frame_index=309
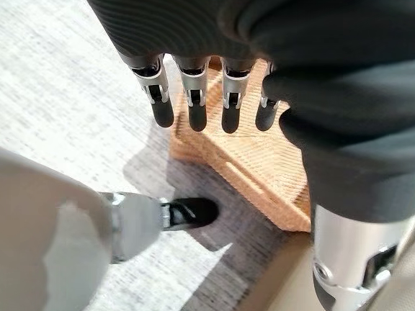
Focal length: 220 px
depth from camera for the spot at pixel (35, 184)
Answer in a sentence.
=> Measured from the camera, the spot at pixel (35, 184) is 12.1 cm away.
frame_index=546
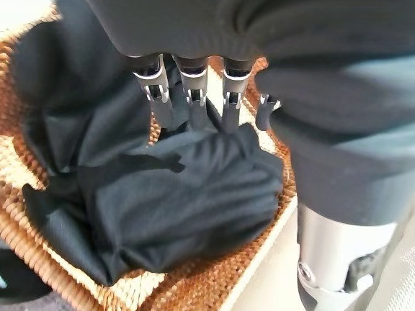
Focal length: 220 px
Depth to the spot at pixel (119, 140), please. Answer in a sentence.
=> The picture puts the spot at pixel (119, 140) at a depth of 24.8 cm.
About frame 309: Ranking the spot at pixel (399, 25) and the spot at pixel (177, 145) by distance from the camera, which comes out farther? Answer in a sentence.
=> For the spot at pixel (399, 25) versus the spot at pixel (177, 145), the deeper object is the spot at pixel (177, 145).
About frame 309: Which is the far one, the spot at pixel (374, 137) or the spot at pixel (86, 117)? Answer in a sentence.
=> Comparing the spot at pixel (86, 117) and the spot at pixel (374, 137), the more distant object is the spot at pixel (86, 117).
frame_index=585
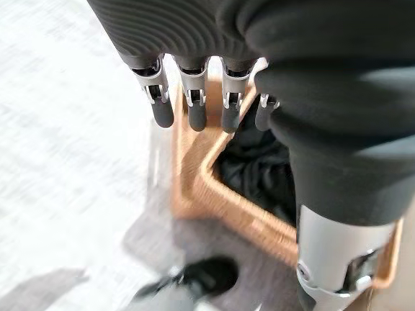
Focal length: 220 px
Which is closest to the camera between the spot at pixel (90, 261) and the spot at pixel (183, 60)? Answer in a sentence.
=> Weighing the spot at pixel (90, 261) against the spot at pixel (183, 60) for camera distance, the nearer is the spot at pixel (183, 60).
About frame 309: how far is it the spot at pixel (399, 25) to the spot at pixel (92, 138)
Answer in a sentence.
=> The Euclidean distance from the spot at pixel (399, 25) to the spot at pixel (92, 138) measures 59.0 cm.
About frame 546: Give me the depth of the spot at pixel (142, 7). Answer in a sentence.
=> The z-distance from the camera to the spot at pixel (142, 7) is 6.9 cm.
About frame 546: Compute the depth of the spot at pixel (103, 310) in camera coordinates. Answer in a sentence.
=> From where the picture was taken, the spot at pixel (103, 310) is about 16.8 cm away.
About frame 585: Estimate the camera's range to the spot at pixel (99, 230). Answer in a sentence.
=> The spot at pixel (99, 230) is at a depth of 45.6 cm.
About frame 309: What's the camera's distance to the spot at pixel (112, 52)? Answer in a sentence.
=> Measured from the camera, the spot at pixel (112, 52) is 60.5 cm away.
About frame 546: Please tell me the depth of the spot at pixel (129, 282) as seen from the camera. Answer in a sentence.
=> The camera is separated from the spot at pixel (129, 282) by 24.4 cm.
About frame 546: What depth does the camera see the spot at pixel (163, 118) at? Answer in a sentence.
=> From where the picture was taken, the spot at pixel (163, 118) is about 15.8 cm away.
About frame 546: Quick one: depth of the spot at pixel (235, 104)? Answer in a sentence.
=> In camera coordinates, the spot at pixel (235, 104) has a depth of 15.6 cm.
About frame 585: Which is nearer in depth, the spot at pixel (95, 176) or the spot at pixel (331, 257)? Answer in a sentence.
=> From the camera's viewpoint, the closer of the spot at pixel (95, 176) and the spot at pixel (331, 257) is the spot at pixel (331, 257).
